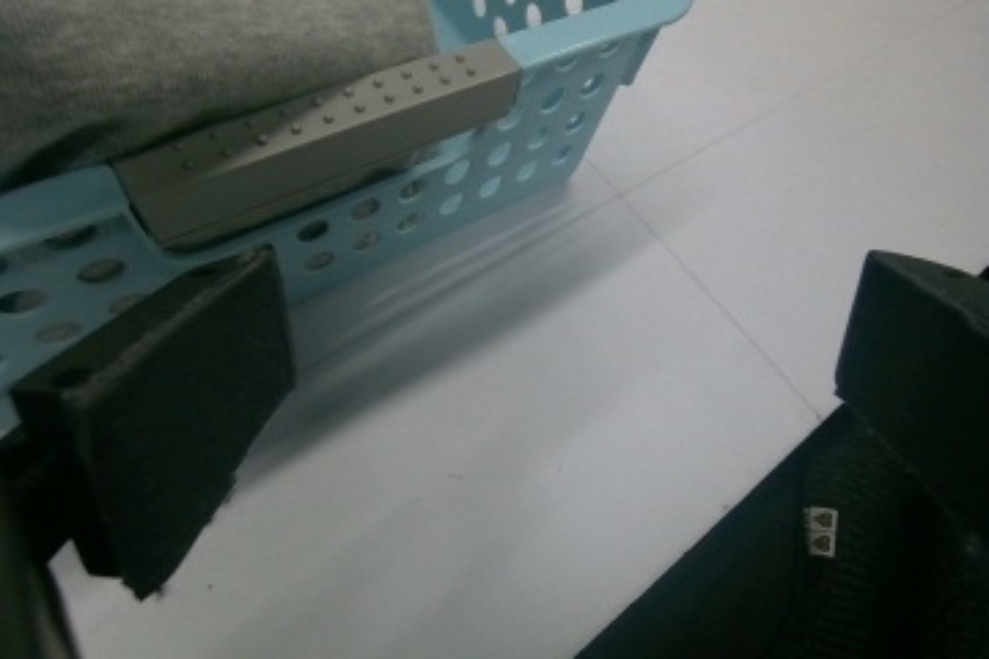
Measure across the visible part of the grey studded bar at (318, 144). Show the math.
True size ~ 7.8 cm
Edges: (138, 210), (520, 71)
Size in the image = sqrt((520 - 138)**2 + (210 - 71)**2) = 407 px
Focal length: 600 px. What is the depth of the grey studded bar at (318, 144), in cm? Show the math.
Depth = focal length * true size / size in the image = 600 * 7.8 / 407 = 11.5 cm
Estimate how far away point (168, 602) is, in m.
0.143
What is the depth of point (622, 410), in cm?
18.7
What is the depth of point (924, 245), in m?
0.245
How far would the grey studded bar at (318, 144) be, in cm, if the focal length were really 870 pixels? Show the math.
Depth = focal length * true size / size in the image = 870 * 7.8 / 407 = 16.7 cm
